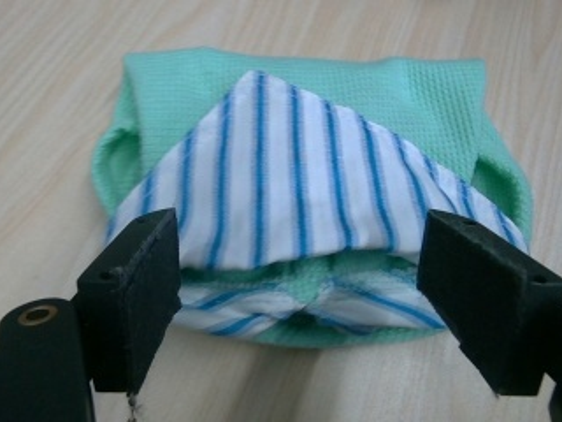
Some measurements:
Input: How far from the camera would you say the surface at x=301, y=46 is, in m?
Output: Roughly 0.202 m.
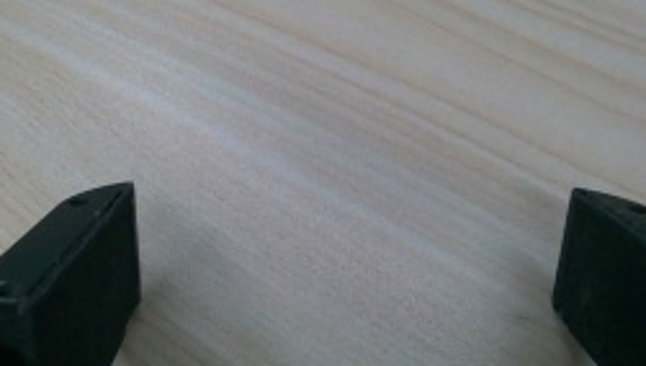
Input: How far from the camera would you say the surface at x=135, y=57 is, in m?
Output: Roughly 0.129 m.
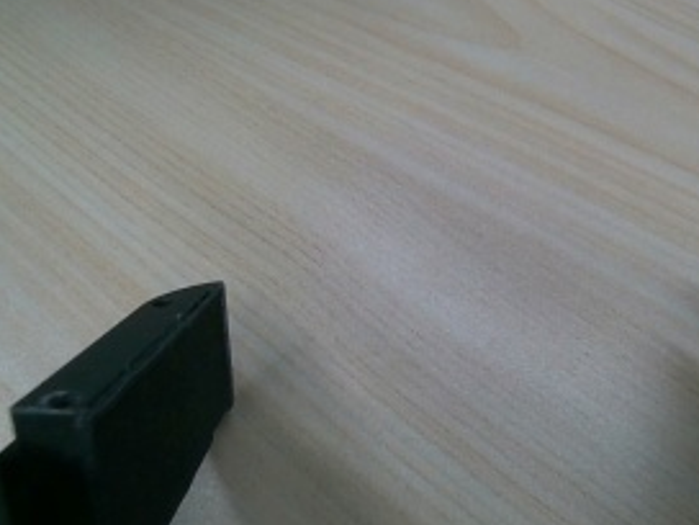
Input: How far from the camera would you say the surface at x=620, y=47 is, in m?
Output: Roughly 0.136 m.
